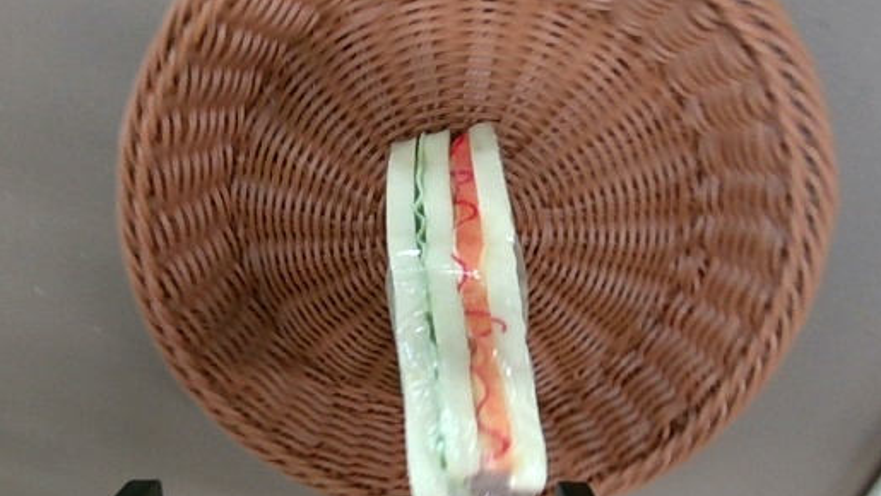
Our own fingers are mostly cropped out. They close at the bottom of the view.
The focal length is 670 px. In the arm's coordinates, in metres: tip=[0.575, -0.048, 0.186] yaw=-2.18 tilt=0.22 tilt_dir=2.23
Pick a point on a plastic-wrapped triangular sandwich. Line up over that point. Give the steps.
Plastic-wrapped triangular sandwich: pixel (462, 324)
Spot straight below the gripper: (397, 316)
Gap right in the picture ≈ 0.024 m
Gap up in the picture ≈ 0.000 m
Picture right, in the arm's axes = (cos(yaw), sin(yaw)) = (cos(-2.18), sin(-2.18)) = (-0.572, -0.820)
Picture up, in the arm's axes = (-sin(yaw), cos(yaw)) = (0.820, -0.572)
Move = gap right × picture right + gap up × picture up = 0.024 × (-0.572, -0.820) + 0.000 × (0.820, -0.572) = (-0.014, -0.020) m
Goal = tip + move = (0.575, -0.048) + (-0.014, -0.020) = (0.561, -0.068) m
Distance to move = √((-0.014)² + (-0.020)²) = 0.024 m
Lined up to begin with (within 0.02 m)? 0.024 ≥ 0.02, so no
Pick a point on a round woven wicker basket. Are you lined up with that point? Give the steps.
Round woven wicker basket: pixel (289, 271)
Spot straight below the gripper: (397, 316)
Gap right in the picture ≈ -0.060 m
Gap up in the picture ≈ -0.009 m (as if seen from straight overhead; perspective puts the point's pixel above the landing spot)
Picture right, in the arm's axes = (cos(yaw), sin(yaw)) = (cos(-2.18), sin(-2.18)) = (-0.572, -0.820)
Picture up, in the arm's axes = (-sin(yaw), cos(yaw)) = (0.820, -0.572)
Move = gap right × picture right + gap up × picture up = -0.060 × (-0.572, -0.820) + (-0.009) × (0.820, -0.572) = (0.027, 0.054) m
Goal = tip + move = (0.575, -0.048) + (0.027, 0.054) = (0.602, 0.006) m
Distance to move = √(0.027² + 0.054²) = 0.060 m
Lined up (within 0.02 m)? 0.060 ≥ 0.02, so no
